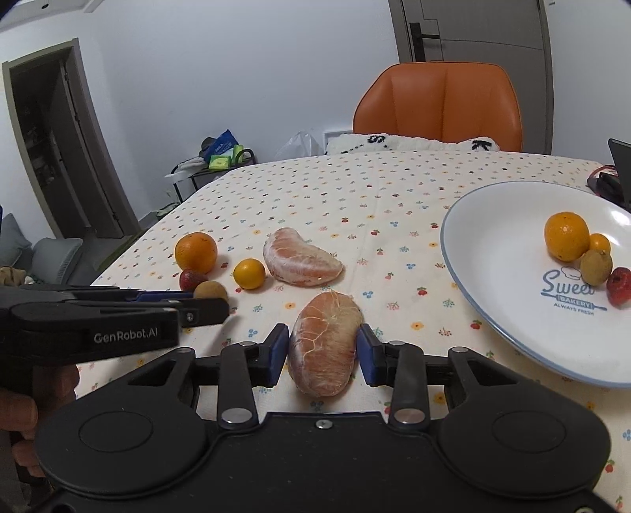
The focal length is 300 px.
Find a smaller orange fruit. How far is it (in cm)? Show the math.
Location: (248, 273)
Edge pixels: (249, 258), (249, 289)
Size in pixels = 289 - 258 = 31 px
Physical size ~ 2.4 cm
Depth = focal length * physical size / size in pixels = 300 * 2.4 / 31 = 23.2 cm
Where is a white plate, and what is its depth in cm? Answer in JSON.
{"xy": [535, 300], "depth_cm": 15.4}
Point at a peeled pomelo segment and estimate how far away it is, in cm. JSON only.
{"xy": [296, 262], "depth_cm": 21.4}
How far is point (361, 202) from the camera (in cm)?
31.5
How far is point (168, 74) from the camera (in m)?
1.582
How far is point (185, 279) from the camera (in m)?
0.222
